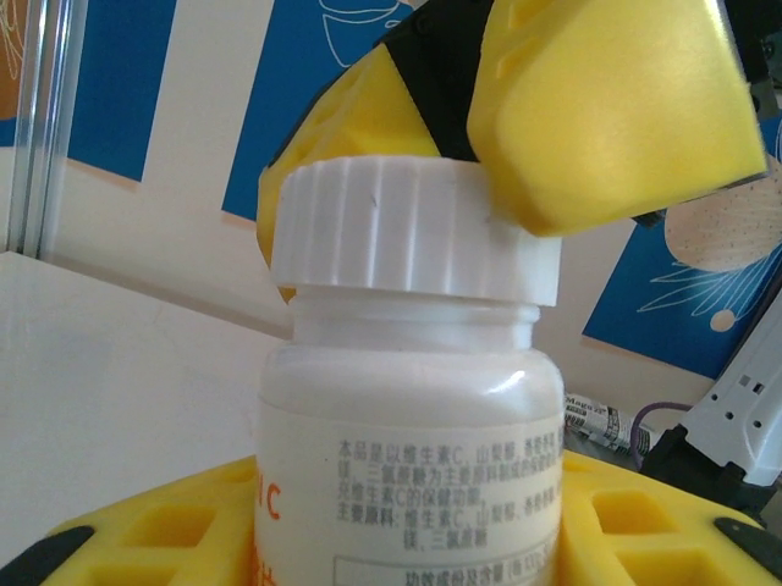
The z-distance from the camera to the cap at (411, 225) is 5.2 centimetres.
By my estimate, the white bottle at (411, 421) is 5.0 centimetres from the camera.
A grasp on the cap at (411, 225) requires a jaw opening of about 1.5 centimetres.
Taking its longest dimension, the cap at (411, 225) measures about 3.2 centimetres.
The white bottle at (411, 421) and the cap at (411, 225) are 2.1 centimetres apart.
